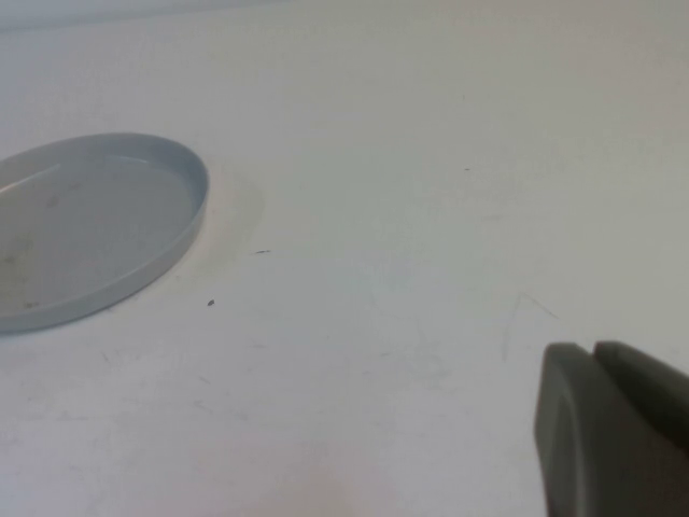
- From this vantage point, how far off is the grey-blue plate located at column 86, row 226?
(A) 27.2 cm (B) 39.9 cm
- (B)
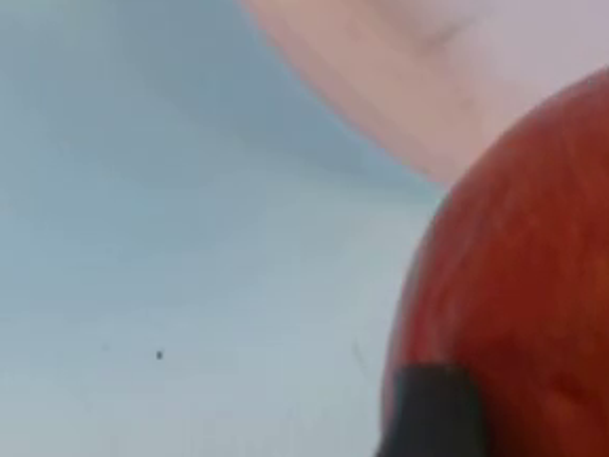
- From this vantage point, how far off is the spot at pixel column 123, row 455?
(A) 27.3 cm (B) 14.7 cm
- (A)
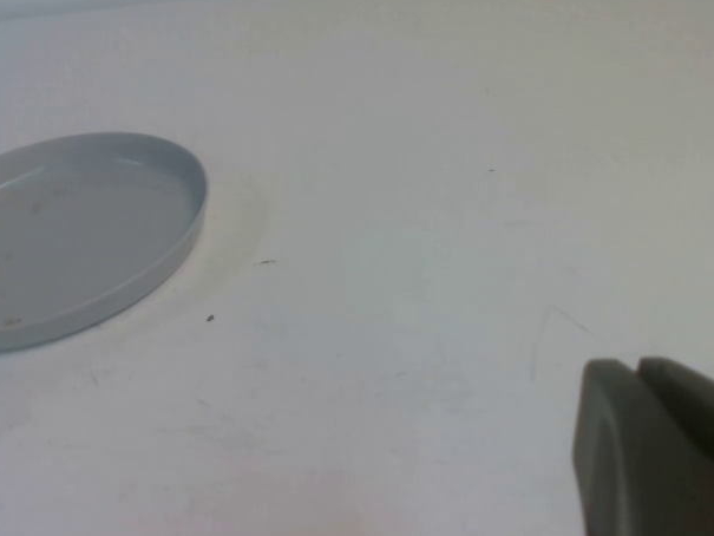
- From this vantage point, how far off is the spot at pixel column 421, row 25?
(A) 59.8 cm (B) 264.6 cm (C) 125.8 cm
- (A)
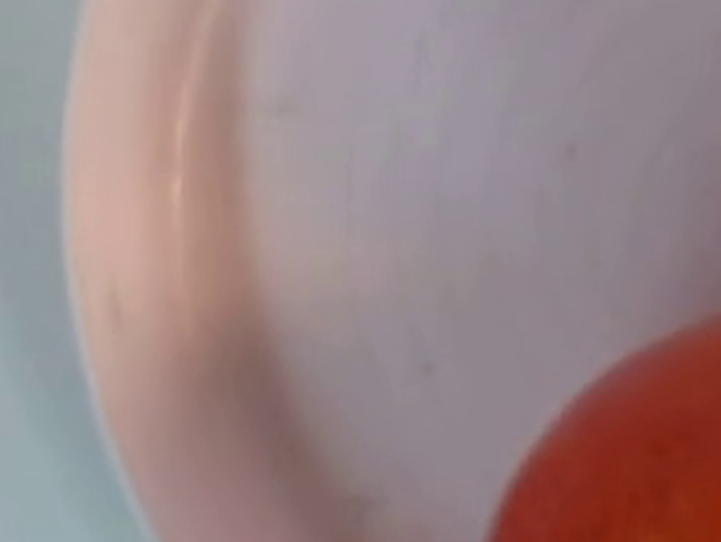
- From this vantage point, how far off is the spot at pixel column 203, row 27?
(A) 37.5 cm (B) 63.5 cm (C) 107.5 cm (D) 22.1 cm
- (D)
